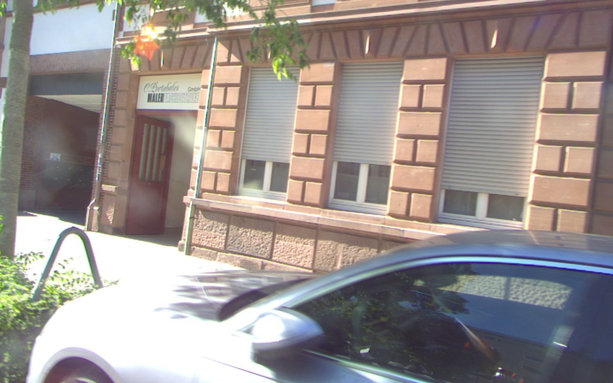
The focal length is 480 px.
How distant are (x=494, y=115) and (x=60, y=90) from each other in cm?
1059

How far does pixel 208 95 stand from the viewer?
30.4 feet

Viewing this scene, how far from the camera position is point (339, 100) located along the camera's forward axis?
25.8 ft

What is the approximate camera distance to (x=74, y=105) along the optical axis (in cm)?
1366

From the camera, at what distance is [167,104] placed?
33.4 feet

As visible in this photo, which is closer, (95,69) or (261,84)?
(261,84)

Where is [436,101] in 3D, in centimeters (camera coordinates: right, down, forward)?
(184, -122, 682)

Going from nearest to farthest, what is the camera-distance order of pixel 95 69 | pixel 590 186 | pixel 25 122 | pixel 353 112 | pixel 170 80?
pixel 25 122 → pixel 590 186 → pixel 353 112 → pixel 170 80 → pixel 95 69

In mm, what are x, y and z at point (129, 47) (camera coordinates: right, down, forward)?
(-1770, -1388, 4845)

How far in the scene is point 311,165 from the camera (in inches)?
309

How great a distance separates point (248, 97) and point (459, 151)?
3.98 m

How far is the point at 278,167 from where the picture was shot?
903 centimetres

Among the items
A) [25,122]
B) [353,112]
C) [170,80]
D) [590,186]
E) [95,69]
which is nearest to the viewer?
[25,122]

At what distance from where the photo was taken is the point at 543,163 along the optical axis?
6.05 m

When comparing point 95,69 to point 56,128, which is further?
point 56,128

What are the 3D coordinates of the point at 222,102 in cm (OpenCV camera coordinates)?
(-154, -157, 890)

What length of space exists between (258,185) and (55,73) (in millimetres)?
6872

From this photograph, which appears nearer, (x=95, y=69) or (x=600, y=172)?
(x=600, y=172)

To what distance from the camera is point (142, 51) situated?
16.1ft

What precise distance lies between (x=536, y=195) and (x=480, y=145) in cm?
101

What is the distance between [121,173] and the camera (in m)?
10.5

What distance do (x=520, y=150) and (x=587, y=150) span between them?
79 cm

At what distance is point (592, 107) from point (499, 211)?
5.65 feet
